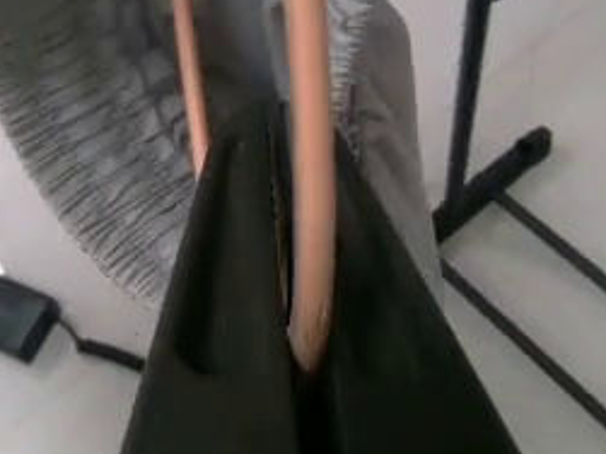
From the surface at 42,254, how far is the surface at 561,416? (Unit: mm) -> 762 mm
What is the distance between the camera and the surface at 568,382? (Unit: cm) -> 107.1 cm
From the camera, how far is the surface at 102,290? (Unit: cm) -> 115.3 cm
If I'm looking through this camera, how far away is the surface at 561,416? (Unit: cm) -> 105.7 cm
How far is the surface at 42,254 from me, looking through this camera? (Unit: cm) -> 118.5 cm
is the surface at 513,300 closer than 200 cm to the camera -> yes
